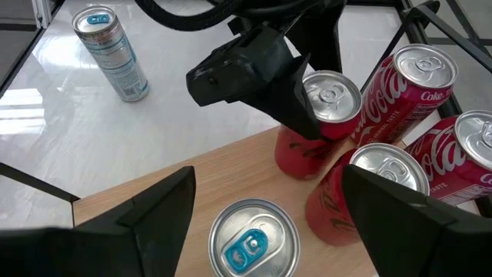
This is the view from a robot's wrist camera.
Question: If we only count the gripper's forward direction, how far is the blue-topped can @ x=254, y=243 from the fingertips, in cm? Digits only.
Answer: 1.5

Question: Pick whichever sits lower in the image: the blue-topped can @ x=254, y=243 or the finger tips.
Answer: the blue-topped can @ x=254, y=243

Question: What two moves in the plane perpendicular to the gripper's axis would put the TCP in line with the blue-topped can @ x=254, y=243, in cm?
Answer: 0.5 to the left, 4.9 down

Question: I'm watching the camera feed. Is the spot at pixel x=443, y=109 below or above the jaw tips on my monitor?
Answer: above

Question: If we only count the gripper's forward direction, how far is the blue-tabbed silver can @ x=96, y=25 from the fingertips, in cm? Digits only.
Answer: 23.2

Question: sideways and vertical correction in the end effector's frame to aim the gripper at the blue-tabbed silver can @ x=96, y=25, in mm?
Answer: 189 to the left, 77 up

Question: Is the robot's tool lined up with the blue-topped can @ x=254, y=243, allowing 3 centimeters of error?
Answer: no

